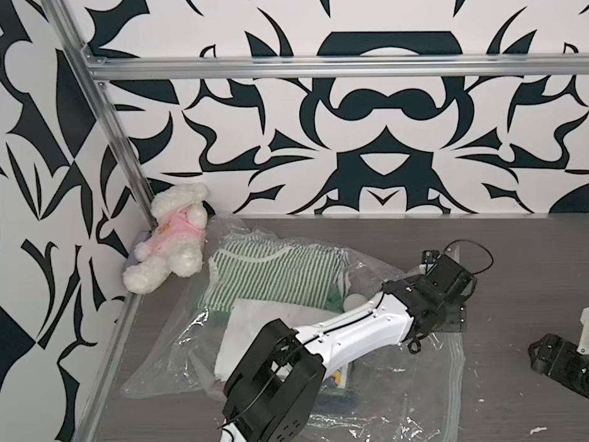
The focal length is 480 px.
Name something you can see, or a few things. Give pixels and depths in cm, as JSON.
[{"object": "aluminium frame back crossbar", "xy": [196, 65], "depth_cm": 95.6}]
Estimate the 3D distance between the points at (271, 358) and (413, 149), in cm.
72.4
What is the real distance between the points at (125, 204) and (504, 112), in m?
0.902
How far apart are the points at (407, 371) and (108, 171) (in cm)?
78.9
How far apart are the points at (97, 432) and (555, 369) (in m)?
0.832
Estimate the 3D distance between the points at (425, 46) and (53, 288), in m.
0.838
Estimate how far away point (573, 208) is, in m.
1.245
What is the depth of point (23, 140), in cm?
79.4
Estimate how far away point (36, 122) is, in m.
0.835
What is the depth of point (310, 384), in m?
0.512
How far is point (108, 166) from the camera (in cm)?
106.5
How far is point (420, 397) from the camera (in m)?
0.903
